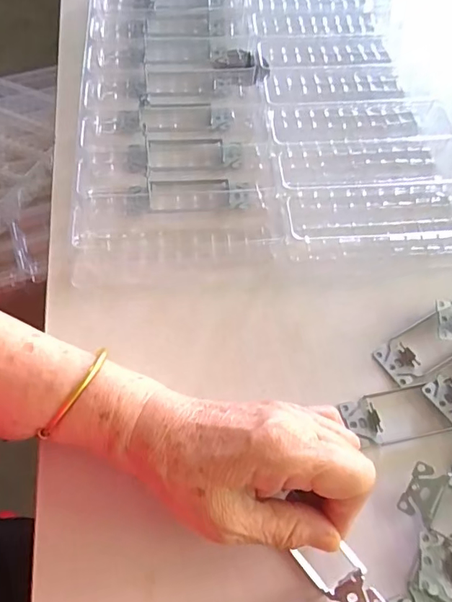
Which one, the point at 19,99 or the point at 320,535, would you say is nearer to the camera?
the point at 320,535

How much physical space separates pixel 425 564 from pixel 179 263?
0.27 meters

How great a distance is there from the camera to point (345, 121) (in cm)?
47.3

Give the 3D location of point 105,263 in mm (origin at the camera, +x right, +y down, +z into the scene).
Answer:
(-98, -30, 390)

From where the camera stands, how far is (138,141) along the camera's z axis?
18.35 inches

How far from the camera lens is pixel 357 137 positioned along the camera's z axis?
46.0cm

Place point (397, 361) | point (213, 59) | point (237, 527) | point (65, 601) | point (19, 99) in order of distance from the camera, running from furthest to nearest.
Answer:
point (19, 99) → point (213, 59) → point (397, 361) → point (65, 601) → point (237, 527)

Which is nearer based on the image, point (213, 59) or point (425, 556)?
point (425, 556)

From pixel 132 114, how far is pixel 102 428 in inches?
12.84

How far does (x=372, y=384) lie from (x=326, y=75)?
0.33 m

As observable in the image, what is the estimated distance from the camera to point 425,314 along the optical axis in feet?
1.19

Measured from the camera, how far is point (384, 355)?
347 mm

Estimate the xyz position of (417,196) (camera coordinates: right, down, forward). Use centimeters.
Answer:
(17.0, -9.2, 42.5)

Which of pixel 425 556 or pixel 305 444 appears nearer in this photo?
pixel 305 444

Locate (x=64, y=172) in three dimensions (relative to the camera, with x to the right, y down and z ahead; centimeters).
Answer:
(-14.9, -11.8, 44.7)

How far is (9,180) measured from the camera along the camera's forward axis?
27.49 inches

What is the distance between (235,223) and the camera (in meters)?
0.41

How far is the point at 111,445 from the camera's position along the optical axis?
0.26 m

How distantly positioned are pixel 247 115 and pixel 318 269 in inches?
7.30

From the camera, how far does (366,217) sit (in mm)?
415

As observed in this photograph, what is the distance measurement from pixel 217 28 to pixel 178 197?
0.855 feet

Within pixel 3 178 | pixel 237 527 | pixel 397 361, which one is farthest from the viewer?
pixel 3 178

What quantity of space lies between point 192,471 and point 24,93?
2.442ft
